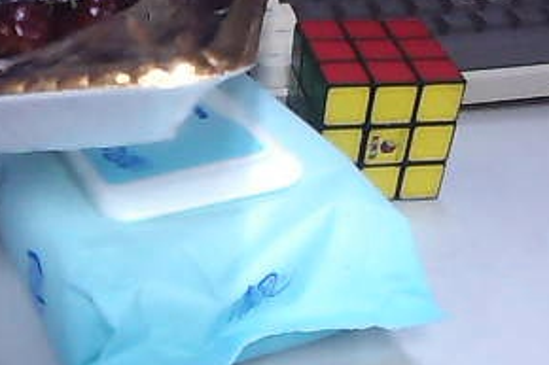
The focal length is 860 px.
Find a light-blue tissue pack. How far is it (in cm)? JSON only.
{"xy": [150, 305], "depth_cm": 24.6}
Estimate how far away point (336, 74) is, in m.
0.323
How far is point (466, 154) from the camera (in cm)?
38.1
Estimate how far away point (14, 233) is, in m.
0.272
